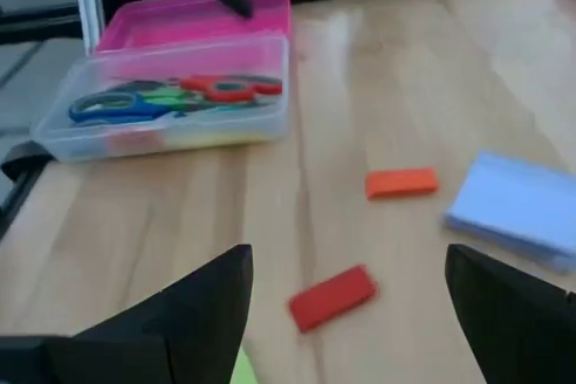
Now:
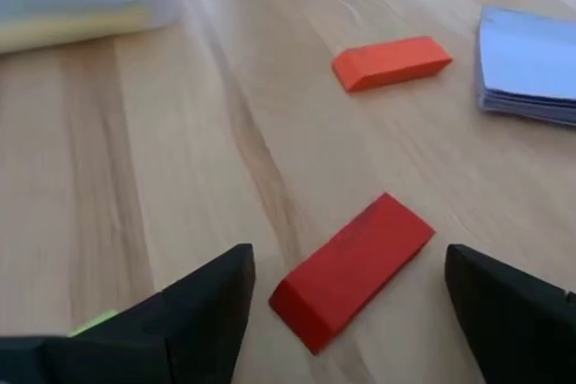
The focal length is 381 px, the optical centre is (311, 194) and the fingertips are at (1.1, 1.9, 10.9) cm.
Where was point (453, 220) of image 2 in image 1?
[397, 289]
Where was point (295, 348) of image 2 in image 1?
[292, 328]
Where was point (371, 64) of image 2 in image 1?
[385, 184]
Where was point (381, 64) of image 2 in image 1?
[389, 184]
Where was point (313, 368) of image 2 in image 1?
[299, 339]
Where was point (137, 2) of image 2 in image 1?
[263, 129]
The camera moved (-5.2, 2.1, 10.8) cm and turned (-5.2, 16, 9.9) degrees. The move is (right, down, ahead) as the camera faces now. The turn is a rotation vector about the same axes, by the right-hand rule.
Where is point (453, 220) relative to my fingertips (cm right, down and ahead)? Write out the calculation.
Same point in image 1: (397, 289)
Lens distortion: small
Corrected for the turn = (397, 289) rotated by (5.2, -16, -9.9) degrees = (300, 244)
Disparity in x = 300 − 453 = -153 px
Pixels from centre = 300 − 311 = -11 px
Depth = (focal length × move right − pixels from centre × move ahead) / disparity = (381 × (-5.2) − (-11) × 10.8) / (-153) = (-1981.2 − (-118.8)) / (-153) = -1862.4 / (-153) = 12.2 cm
Right of the camera = (x − centre x) × depth / focal length = (453 − 311) × 12.2 / 381 = 4.5 cm
Down from the camera = (y − centre y) × depth / focal length = (220 − 194) × 12.2 / 381 = 0.8 cm
From the fingertips = (right, down, depth) − fingertips = (4.5, 0.8, 12.2) − (1.1, 1.9, 10.9) = (3.4, -1.1, 1.3) cm
Between the fingers? no
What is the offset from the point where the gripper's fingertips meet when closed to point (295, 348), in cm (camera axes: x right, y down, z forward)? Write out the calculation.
Same point in image 1: (292, 328)
Lens distortion: small
Corrected for the turn = (292, 328) rotated by (5.2, -16, -9.9) degrees = (205, 306)
Disparity in x = 205 − 295 = -90 px
Pixels from centre = 205 − 311 = -106 px
Depth = (focal length × move right − pixels from centre × move ahead) / disparity = (381 × (-5.2) − (-106) × 10.8) / (-90) = (-1981.2 − (-1144.8)) / (-90) = -836.4 / (-90) = 9.3 cm
Right of the camera = (x − centre x) × depth / focal length = (295 − 311) × 9.3 / 381 = -0.4 cm
Down from the camera = (y − centre y) × depth / focal length = (348 − 194) × 9.3 / 381 = 3.8 cm
From the fingertips = (right, down, depth) − fingertips = (-0.4, 3.8, 9.3) − (1.1, 1.9, 10.9) = (-1.5, 1.9, -1.6) cm
Between the fingers? maybe
